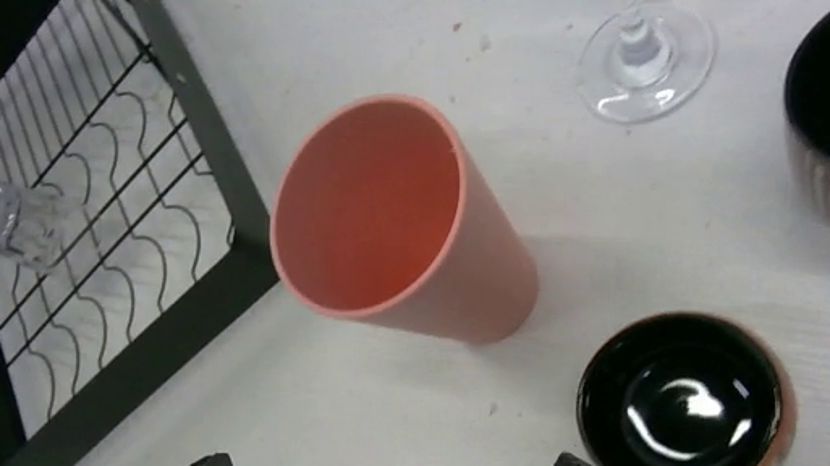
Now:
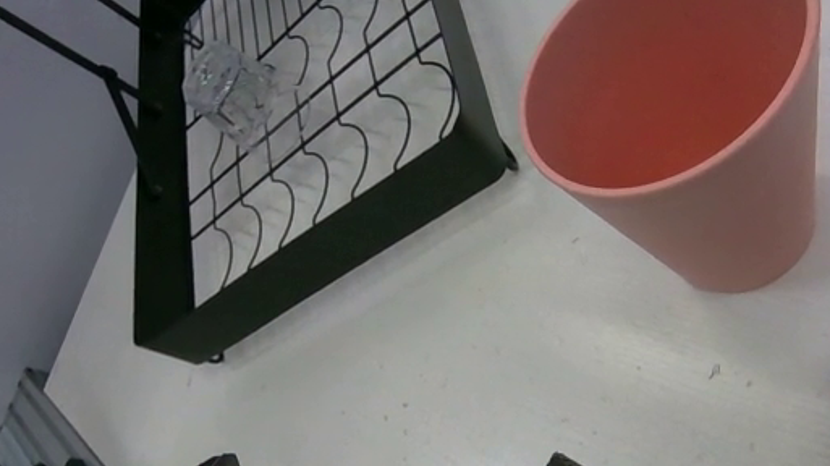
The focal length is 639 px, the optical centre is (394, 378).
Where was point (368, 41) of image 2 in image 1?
[144, 156]
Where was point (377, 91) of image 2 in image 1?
[163, 203]
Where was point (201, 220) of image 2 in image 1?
[14, 346]
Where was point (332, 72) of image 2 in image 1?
[116, 187]
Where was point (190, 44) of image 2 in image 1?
out of view
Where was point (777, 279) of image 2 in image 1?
[520, 325]
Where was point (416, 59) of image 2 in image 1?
[192, 170]
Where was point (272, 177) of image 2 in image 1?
[78, 294]
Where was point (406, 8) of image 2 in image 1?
[174, 123]
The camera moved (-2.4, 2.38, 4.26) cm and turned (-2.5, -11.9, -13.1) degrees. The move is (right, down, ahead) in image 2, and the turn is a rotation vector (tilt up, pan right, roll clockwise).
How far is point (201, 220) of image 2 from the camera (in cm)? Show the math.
Match in image 1: (14, 346)
Lens distortion: small
Corrected for the turn = (14, 346) rotated by (2.5, 11.9, 13.1) degrees = (192, 258)
Shift in y = 258 - 220 = 38 px
Pixels from centre = 258 - 378 = -120 px
Depth = (focal length · move down - pixels from centre · move ahead) / shift = (639 · 2.38 - (-120) · 4.26) / 38 = (1520.82 - (-511.2)) / 38 = 2032.02 / 38 = 53.5 cm
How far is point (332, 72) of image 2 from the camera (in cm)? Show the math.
Match in image 1: (116, 187)
Lens distortion: small
Corrected for the turn = (116, 187) rotated by (2.5, 11.9, 13.1) degrees = (309, 127)
Shift in y = 127 - 72 = 55 px
Pixels from centre = 127 - 378 = -251 px
Depth = (focal length · move down - pixels from centre · move ahead) / shift = (639 · 2.38 - (-251) · 4.26) / 55 = (1520.82 - (-1069.26)) / 55 = 2590.08 / 55 = 47.1 cm
